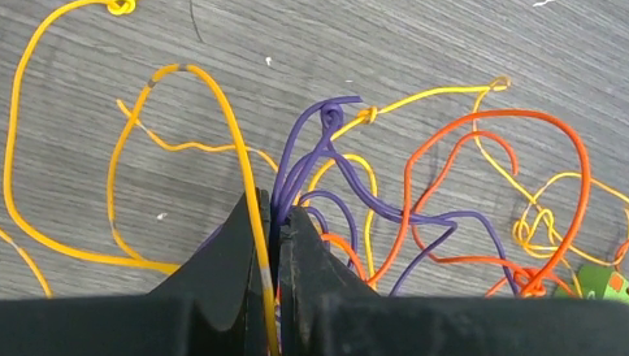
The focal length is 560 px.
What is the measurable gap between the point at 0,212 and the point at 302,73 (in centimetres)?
12.1

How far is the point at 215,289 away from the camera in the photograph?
0.283 ft

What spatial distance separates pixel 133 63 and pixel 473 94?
0.510ft

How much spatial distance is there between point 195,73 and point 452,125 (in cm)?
12.0

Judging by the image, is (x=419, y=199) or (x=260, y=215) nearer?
(x=260, y=215)

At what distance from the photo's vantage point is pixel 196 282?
0.292 feet

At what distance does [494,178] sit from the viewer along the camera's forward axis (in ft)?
0.89

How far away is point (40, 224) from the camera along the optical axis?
0.610 ft

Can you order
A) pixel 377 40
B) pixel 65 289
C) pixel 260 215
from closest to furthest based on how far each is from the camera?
pixel 260 215, pixel 65 289, pixel 377 40

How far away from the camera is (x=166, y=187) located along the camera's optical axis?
204 millimetres

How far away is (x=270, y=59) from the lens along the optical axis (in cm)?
22.0

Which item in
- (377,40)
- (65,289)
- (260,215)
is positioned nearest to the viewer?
(260,215)

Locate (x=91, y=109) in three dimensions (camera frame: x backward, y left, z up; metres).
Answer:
(-0.192, 0.078, 0.024)

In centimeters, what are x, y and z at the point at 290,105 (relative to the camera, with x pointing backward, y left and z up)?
(-22.5, 1.0, 2.9)

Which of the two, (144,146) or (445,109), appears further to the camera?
(445,109)

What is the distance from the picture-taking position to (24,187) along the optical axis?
0.601 feet

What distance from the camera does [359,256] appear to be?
0.790ft

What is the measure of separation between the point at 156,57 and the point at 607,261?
0.25 metres

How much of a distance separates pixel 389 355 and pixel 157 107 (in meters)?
0.18

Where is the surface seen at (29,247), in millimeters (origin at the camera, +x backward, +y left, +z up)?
(-185, 96, -23)

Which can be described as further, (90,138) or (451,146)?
(451,146)

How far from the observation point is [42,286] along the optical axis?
0.19 m

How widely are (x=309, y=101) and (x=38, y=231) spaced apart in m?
0.11
